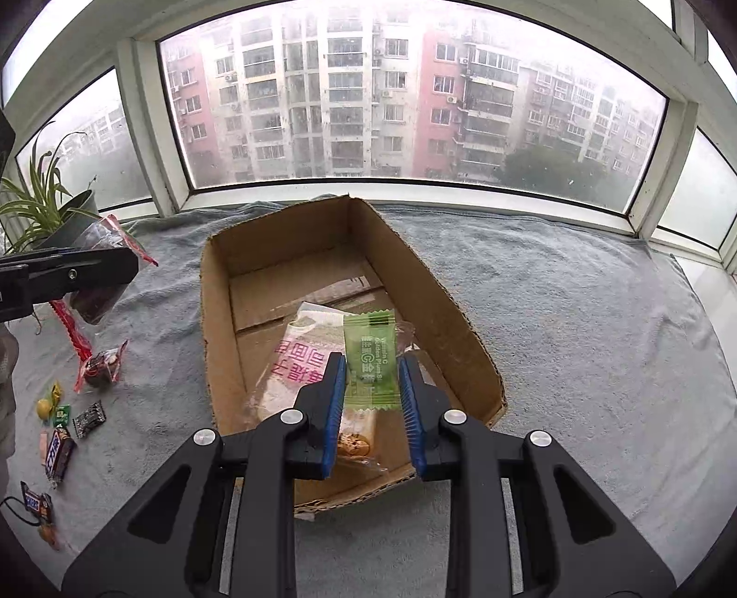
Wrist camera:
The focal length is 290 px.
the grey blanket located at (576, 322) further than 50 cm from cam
no
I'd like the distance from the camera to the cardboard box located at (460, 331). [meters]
0.192 m
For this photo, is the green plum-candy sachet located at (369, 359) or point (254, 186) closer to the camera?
the green plum-candy sachet located at (369, 359)
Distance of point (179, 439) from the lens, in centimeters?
17.8 cm
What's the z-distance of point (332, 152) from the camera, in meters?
0.367 m
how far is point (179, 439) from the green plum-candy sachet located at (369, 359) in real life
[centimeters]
19.0 cm
